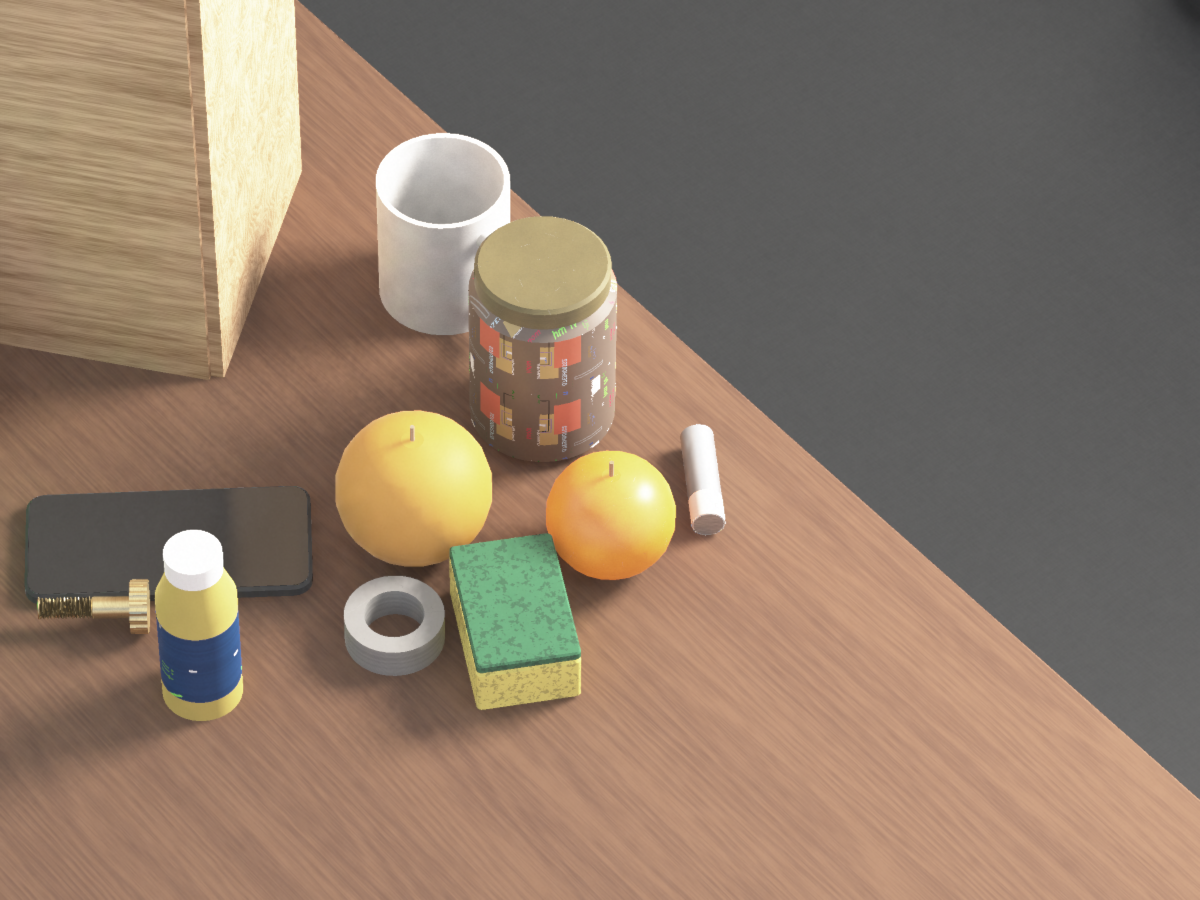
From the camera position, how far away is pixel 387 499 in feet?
9.006

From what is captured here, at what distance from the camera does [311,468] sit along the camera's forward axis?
284.5cm

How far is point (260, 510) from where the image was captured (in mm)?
2813

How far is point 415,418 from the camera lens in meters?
2.769

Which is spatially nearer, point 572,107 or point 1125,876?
point 1125,876

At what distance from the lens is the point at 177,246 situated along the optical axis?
281.4cm

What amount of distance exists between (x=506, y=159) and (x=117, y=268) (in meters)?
1.101

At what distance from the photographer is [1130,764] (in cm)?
271.3

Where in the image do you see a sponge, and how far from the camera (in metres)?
[515,621], 2.726 metres

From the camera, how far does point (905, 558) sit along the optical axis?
9.206 ft

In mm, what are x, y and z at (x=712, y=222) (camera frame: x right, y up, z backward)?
(84, 169, -3873)

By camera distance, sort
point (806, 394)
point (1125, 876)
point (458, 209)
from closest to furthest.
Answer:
point (1125, 876), point (458, 209), point (806, 394)

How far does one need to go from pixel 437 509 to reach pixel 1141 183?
1.279 metres

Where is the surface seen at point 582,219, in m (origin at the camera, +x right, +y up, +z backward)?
(-0.013, 0.171, -3.873)

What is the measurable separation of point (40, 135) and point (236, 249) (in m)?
0.145

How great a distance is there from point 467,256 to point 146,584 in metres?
0.270

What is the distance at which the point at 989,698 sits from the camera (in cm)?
274.2

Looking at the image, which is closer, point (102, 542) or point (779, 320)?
point (102, 542)
